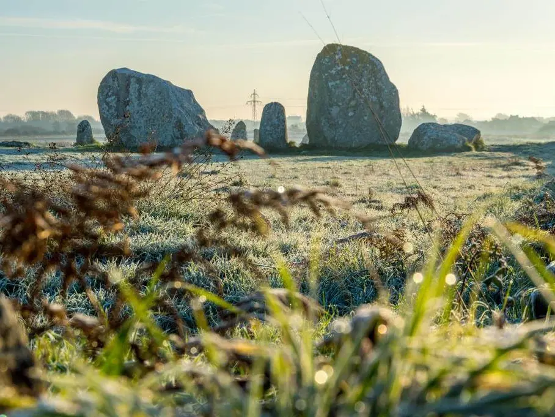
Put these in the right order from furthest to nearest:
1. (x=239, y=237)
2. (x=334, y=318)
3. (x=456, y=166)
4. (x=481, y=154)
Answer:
(x=481, y=154), (x=456, y=166), (x=239, y=237), (x=334, y=318)

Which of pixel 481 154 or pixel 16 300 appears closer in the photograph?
pixel 16 300

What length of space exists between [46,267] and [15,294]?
5.41ft

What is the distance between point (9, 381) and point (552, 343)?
97cm

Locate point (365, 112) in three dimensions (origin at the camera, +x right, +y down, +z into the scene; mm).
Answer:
(4422, -4805, 26125)

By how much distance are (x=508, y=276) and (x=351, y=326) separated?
250cm

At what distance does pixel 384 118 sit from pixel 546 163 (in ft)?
38.5

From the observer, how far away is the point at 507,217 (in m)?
5.16

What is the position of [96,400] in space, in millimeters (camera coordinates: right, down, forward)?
(-265, 281, 764)

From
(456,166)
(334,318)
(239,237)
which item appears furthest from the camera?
(456,166)

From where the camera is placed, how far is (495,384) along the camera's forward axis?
78 centimetres

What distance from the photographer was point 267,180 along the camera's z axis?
11773 millimetres

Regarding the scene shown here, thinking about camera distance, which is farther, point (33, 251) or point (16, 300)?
point (16, 300)

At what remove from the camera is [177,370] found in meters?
1.13

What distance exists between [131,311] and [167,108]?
2076 cm

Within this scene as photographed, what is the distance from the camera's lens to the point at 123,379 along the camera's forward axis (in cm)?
123

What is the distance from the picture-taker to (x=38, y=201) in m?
1.22

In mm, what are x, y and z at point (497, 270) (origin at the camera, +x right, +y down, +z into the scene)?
(840, 238, 1988)

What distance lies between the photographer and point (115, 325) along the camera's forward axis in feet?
5.60

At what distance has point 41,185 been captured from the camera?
5.44 metres

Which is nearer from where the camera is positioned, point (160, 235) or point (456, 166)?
point (160, 235)

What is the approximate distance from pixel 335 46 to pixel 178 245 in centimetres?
2404

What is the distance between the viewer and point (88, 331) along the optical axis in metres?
1.46
